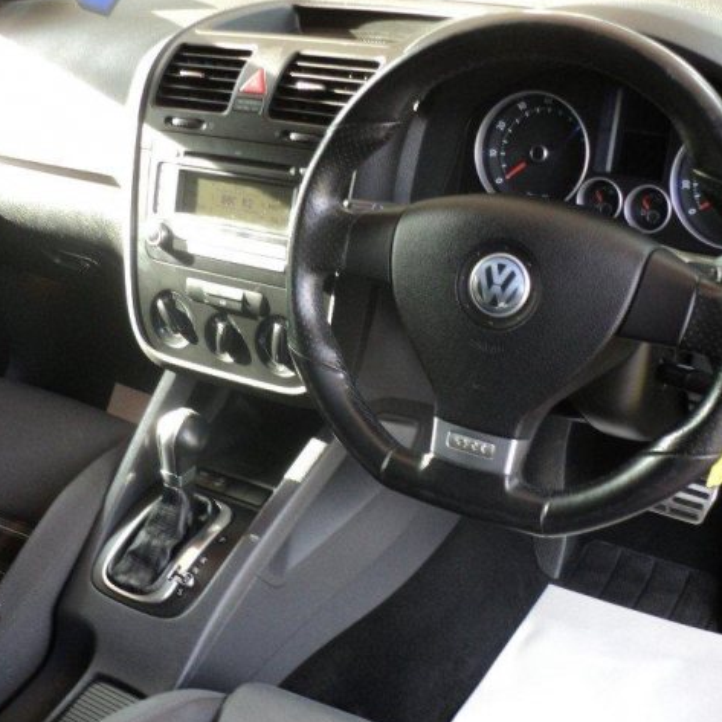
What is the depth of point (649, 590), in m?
1.71
